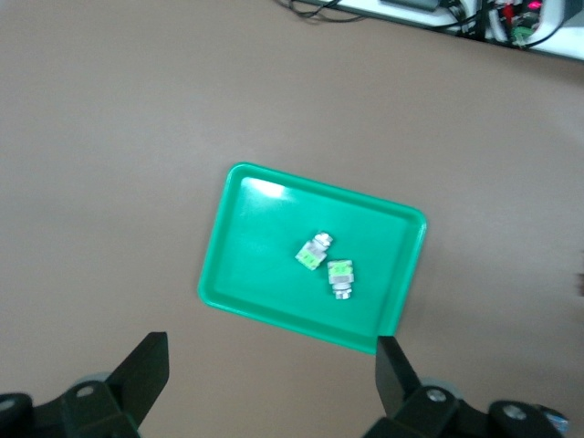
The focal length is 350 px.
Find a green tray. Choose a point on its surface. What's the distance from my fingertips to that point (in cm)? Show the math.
Where the fingertips would meet: pixel (272, 356), depth ≈ 16.4 cm
Green tray: pixel (272, 210), depth ≈ 61.1 cm
Ahead = object depth − fingertip depth = 61.1 − 16.4 = 44.7 cm
Right of the fingertips ≈ -2.8 cm
Down from the fingertips ≈ -8.4 cm
Straight-line distance = √(ahead² + right² + down²) = √(44.7² + (-2.8)² + (-8.4)²) = 45.6 cm
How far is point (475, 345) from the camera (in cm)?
60.1
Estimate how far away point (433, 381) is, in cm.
60.9
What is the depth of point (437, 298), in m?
0.601
